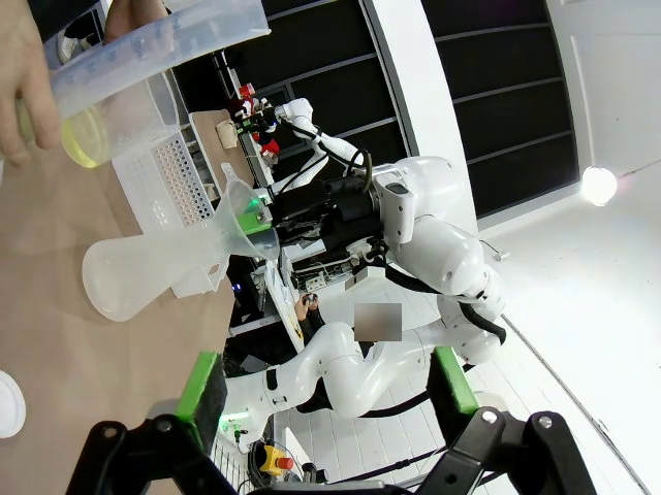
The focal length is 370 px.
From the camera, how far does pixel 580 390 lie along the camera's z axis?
240.7 centimetres

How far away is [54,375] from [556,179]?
6215 millimetres

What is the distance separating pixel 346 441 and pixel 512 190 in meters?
4.16

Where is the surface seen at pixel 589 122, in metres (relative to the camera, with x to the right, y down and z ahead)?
(3.770, -1.915, 4.229)

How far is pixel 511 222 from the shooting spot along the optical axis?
5.02 meters

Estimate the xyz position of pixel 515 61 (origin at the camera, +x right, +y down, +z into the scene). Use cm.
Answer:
(253.5, -261.0, 413.1)

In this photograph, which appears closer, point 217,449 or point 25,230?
point 25,230

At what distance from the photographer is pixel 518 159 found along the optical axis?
188.40 inches

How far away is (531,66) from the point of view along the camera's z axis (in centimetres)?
417.6

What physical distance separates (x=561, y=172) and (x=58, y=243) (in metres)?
6.21

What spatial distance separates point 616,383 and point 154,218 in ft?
10.89

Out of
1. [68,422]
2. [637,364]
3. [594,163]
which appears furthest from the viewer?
[594,163]

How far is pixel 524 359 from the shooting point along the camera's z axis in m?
2.97

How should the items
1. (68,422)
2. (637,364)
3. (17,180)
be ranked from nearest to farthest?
(68,422) → (17,180) → (637,364)

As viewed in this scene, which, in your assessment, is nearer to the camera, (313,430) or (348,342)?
(348,342)

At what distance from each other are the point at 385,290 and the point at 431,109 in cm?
226.4

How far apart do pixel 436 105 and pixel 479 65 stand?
961 millimetres

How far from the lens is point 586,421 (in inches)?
84.70

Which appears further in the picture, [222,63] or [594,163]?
[594,163]

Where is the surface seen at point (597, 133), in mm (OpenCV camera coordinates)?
(3844, -1731, 4158)

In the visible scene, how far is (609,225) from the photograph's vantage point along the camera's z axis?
3997 mm

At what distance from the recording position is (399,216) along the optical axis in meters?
0.43

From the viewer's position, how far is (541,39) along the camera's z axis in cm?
400.2
